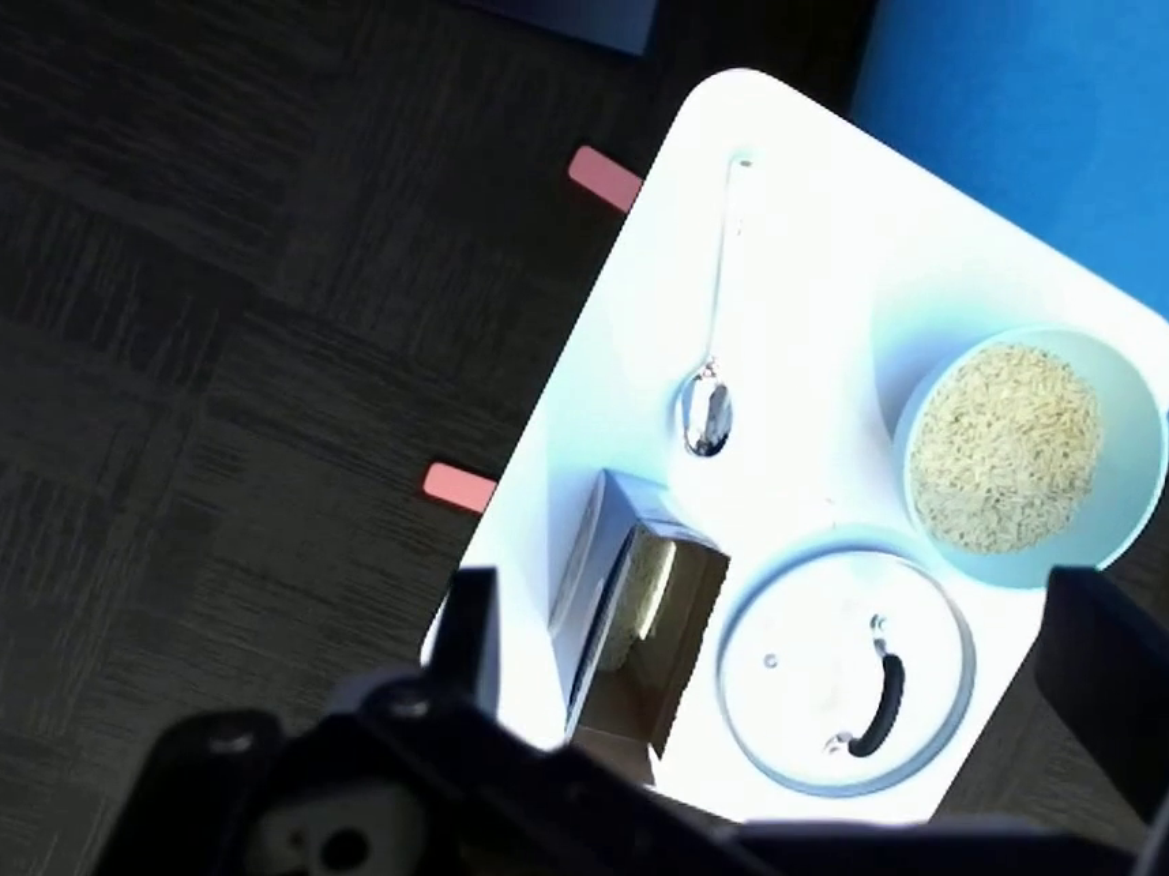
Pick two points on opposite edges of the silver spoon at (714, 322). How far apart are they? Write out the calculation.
Real size: about 16.6 cm
Opposite edges: (702, 457), (728, 169)
Size in the image = sqrt((728 - 702)^2 + (457 - 169)^2) = 289 px
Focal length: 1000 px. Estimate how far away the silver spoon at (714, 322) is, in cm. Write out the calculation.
Depth = focal length * real size / size in the image = 1000 * 16.6 / 289 = 57.4 cm
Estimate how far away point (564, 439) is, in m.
0.59
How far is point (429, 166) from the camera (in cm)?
112.7
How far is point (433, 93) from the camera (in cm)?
111.1
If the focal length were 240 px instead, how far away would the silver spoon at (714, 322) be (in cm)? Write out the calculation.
Depth = focal length * real size / size in the image = 240 * 16.6 / 289 = 13.8 cm
